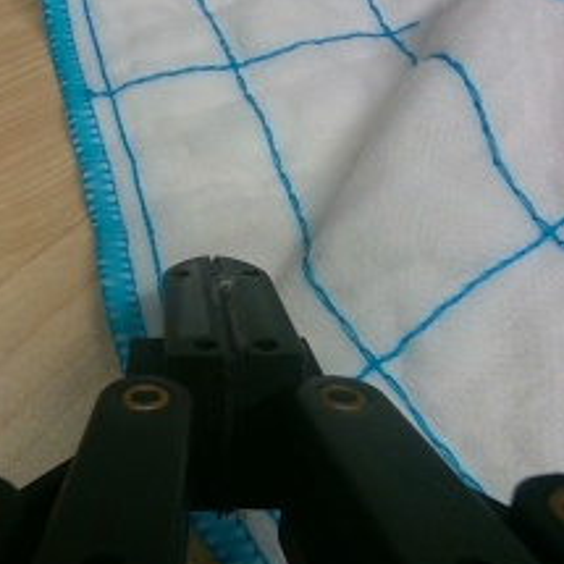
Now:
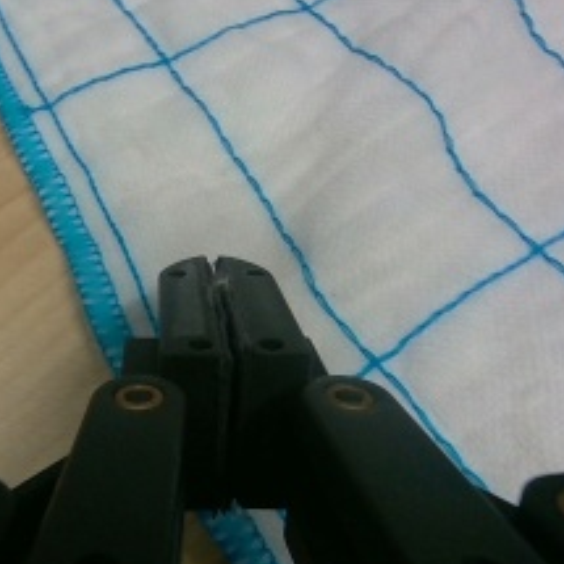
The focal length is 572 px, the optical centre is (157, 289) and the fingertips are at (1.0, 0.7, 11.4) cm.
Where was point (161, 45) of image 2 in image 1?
[233, 50]
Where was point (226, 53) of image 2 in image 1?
[297, 67]
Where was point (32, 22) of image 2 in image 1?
[113, 9]
